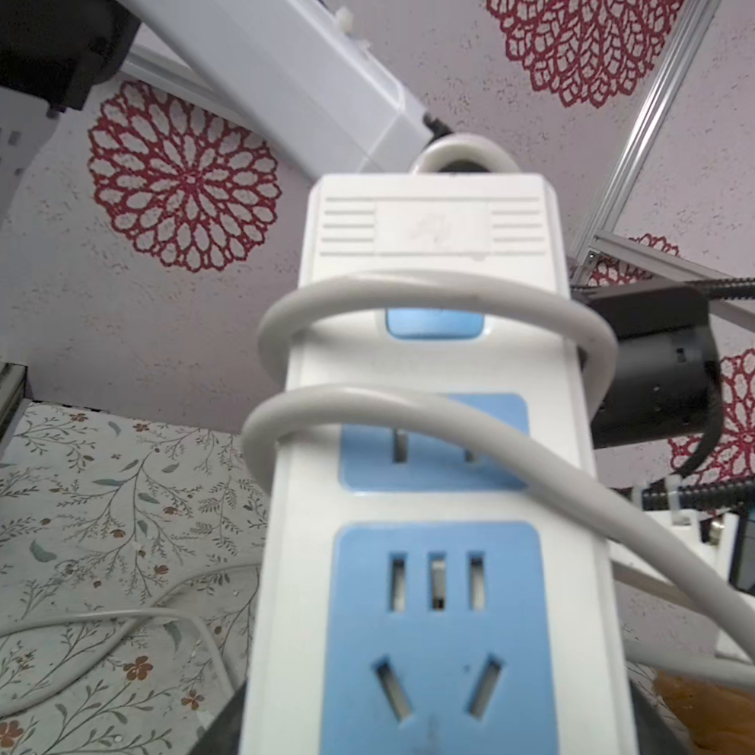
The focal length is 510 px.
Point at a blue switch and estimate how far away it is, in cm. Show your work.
Position in the image: (408, 323)
Edge pixels: (387, 324), (483, 324)
Size in the image = 483 - 387 = 96 px
Physical size ≈ 2.1 cm
Distance = focal length * physical size / size in the image = 510 * 2.1 / 96 = 11.2 cm
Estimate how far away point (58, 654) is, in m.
0.364
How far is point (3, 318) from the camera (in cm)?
61.8
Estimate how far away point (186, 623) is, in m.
0.427
